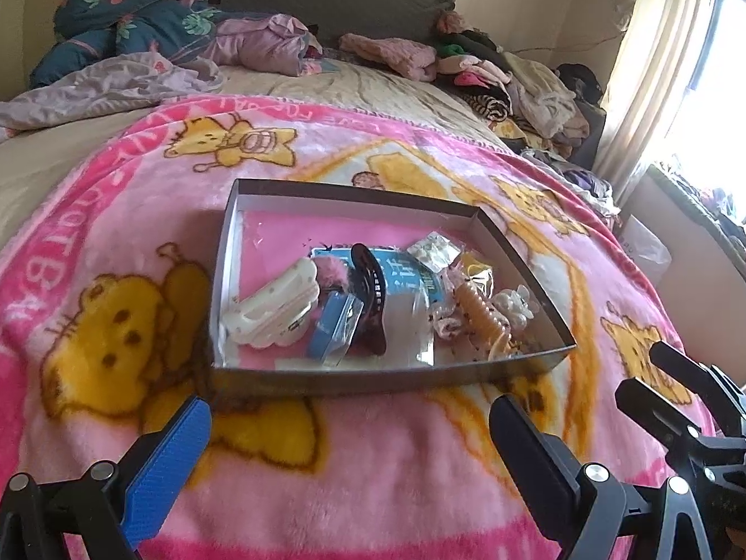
Operator: Suppose the white hair clip at pixel (270, 307) is moved to where the blue card at pixel (398, 274) now sits. Which way does it go in the image, right or left?
Robot: Right
Operator: Would the blue card at pixel (398, 274) have to move rightward in the image to sit directly above or below the white hair clip at pixel (270, 307)?
Robot: No
